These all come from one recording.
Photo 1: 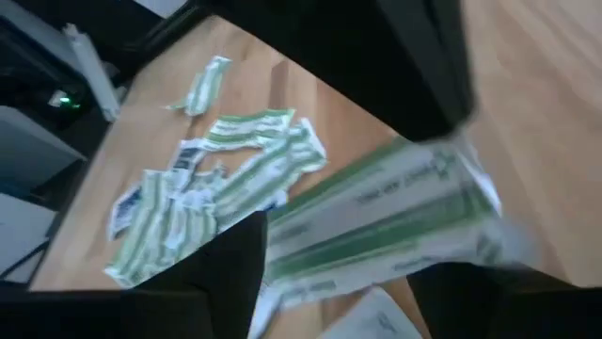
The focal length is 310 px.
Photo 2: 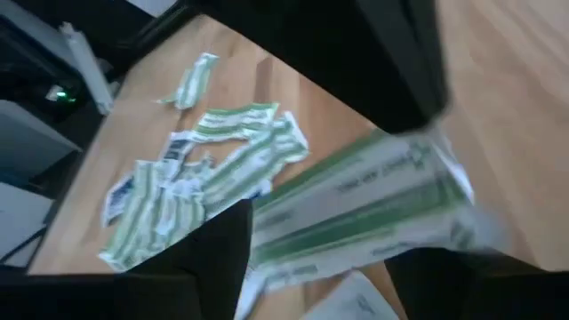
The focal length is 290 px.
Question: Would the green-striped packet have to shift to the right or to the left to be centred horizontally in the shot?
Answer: Right.

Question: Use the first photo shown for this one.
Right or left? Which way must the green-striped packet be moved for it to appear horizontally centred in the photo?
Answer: Right.

